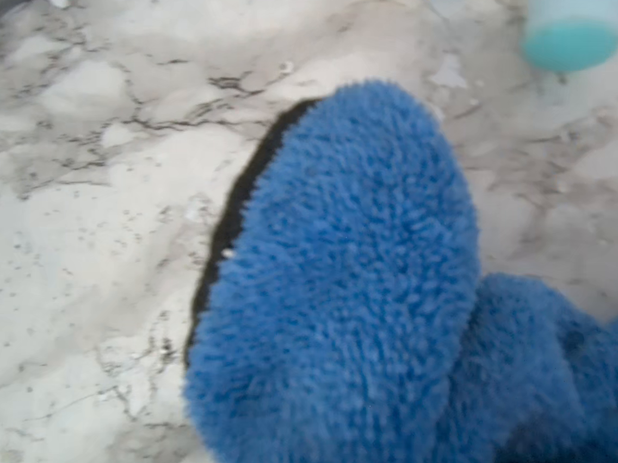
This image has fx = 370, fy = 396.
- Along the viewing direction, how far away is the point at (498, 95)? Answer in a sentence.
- Relative to the camera, the point at (498, 95) sits at a depth of 10.8 centimeters.
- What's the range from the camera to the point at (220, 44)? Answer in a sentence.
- The point at (220, 44) lies at roughly 15.5 centimeters from the camera.
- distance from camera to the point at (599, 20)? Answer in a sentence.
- The point at (599, 20) lies at roughly 8.2 centimeters from the camera.
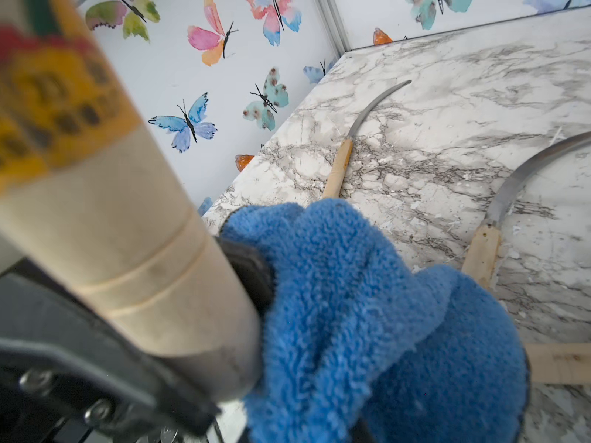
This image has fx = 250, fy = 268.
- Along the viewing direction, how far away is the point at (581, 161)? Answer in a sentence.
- Relative to the camera, the point at (581, 161) sits at a depth of 24.2 centimeters.
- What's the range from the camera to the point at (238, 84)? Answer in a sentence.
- The point at (238, 84) lies at roughly 60.7 centimeters from the camera.
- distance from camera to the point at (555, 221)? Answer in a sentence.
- The point at (555, 221) lies at roughly 22.7 centimeters from the camera.
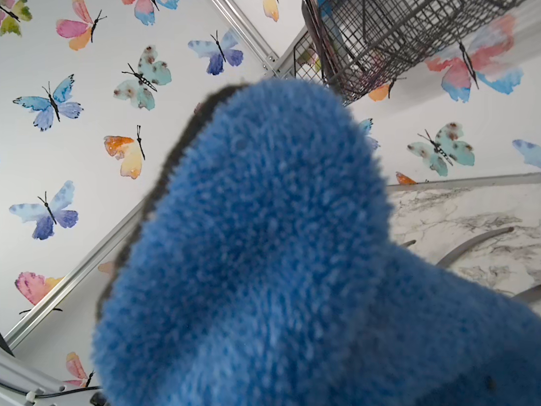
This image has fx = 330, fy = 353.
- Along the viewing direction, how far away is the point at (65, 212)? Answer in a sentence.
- Relative to the camera, the point at (65, 212) sits at a depth of 74.8 centimeters.
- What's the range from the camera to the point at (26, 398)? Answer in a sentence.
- The point at (26, 398) lies at roughly 32.3 centimeters from the camera.
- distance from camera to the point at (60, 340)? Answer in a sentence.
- The point at (60, 340) lies at roughly 72.7 centimeters from the camera.
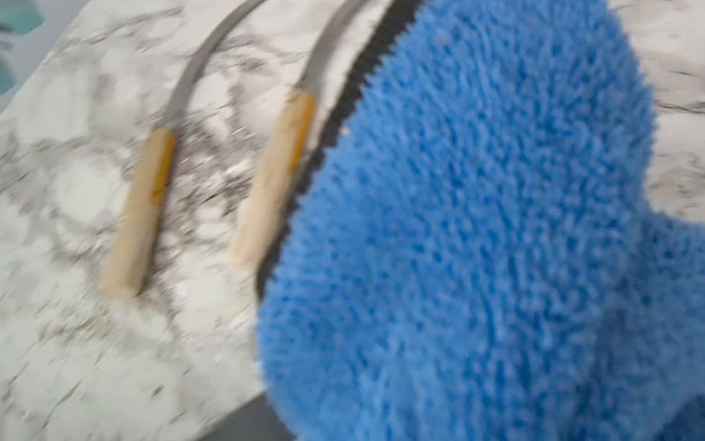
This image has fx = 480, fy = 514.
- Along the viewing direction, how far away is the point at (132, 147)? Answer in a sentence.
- Relative to the camera, the point at (132, 147) sits at a depth of 47.7 centimeters.
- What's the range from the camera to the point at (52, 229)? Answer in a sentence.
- The point at (52, 229) lies at roughly 47.9 centimeters from the camera.
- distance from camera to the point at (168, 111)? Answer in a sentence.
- The point at (168, 111) lies at roughly 46.0 centimeters from the camera.
